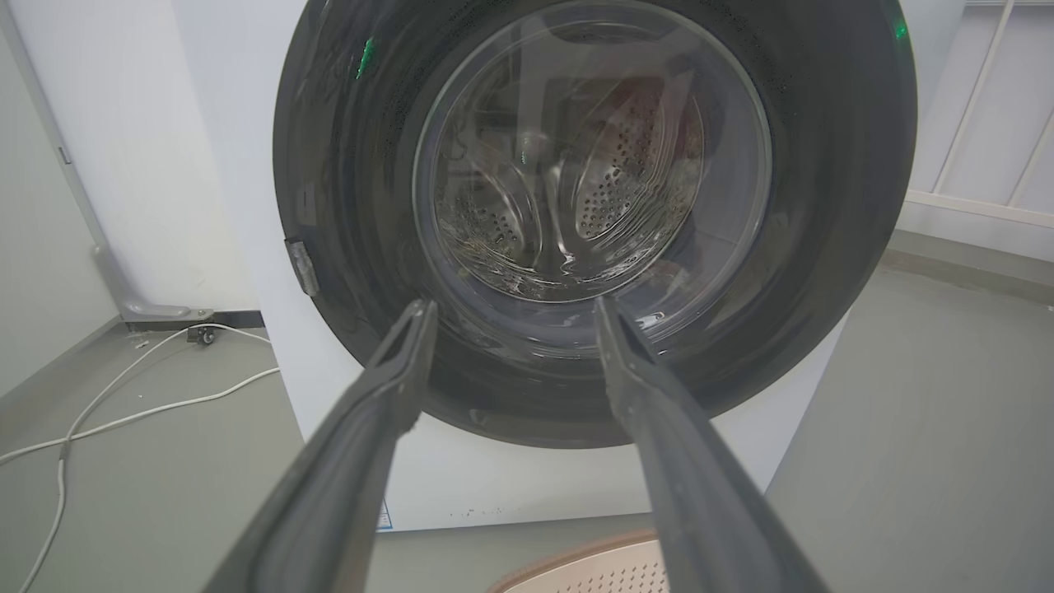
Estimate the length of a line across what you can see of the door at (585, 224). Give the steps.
Real span ≈ 49.2 cm
Opposite edges: (282, 224), (894, 224)
Apparent span = 894 - 282 = 612 px
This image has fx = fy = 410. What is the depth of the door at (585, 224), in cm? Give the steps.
Distance = focal length * real span / apparent span = 410 * 49.2 / 612 = 33.0 cm
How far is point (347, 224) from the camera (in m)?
0.32
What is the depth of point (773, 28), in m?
0.27
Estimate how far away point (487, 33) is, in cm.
29.2
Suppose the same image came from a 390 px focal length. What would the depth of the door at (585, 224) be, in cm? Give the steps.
Distance = focal length * real span / apparent span = 390 * 49.2 / 612 = 31.4 cm
